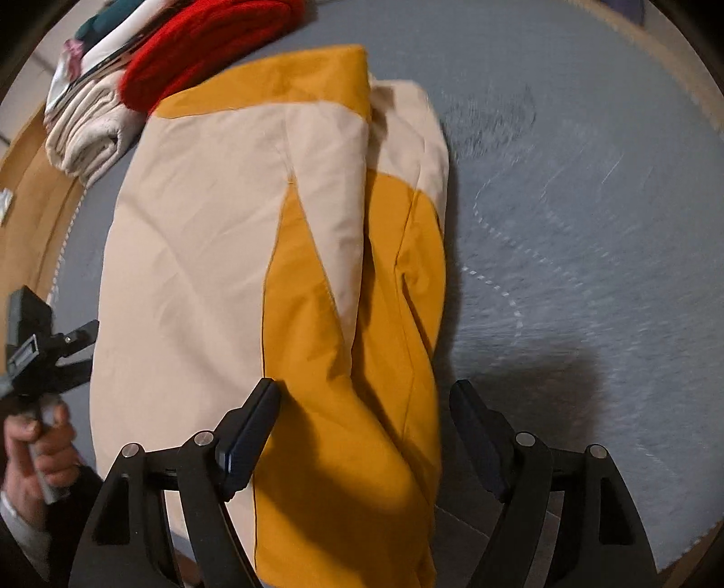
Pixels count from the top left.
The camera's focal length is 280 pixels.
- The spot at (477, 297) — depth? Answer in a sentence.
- It's roughly 14.8 centimetres from the lens.
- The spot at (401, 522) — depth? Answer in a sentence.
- It's roughly 8.9 centimetres from the lens.
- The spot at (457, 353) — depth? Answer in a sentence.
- It's roughly 14.4 centimetres from the lens.
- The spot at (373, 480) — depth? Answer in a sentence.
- It's roughly 9.5 centimetres from the lens.
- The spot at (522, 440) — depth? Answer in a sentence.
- It's roughly 6.8 centimetres from the lens.
